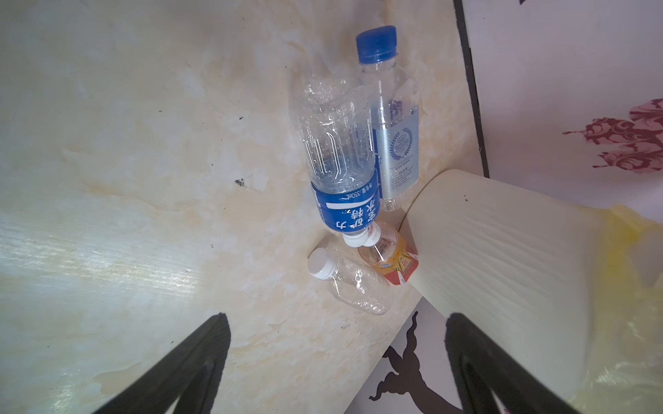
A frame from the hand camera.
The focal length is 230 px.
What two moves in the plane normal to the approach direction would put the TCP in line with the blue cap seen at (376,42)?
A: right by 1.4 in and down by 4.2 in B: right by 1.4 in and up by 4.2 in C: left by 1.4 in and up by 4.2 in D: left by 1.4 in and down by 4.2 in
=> B
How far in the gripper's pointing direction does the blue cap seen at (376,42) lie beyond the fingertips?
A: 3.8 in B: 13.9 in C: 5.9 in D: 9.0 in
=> C
